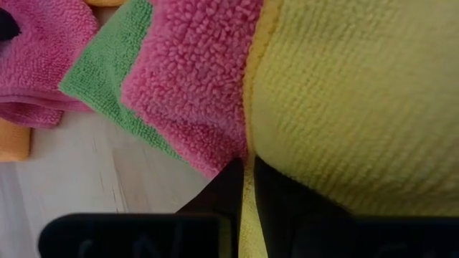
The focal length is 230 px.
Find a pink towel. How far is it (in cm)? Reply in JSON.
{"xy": [182, 84], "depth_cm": 7.8}
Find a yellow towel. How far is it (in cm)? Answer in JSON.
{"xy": [351, 81], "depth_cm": 6.3}
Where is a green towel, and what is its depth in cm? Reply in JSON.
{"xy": [96, 74], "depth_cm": 12.8}
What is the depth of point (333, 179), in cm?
7.3
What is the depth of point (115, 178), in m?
0.165
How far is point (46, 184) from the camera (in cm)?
18.9
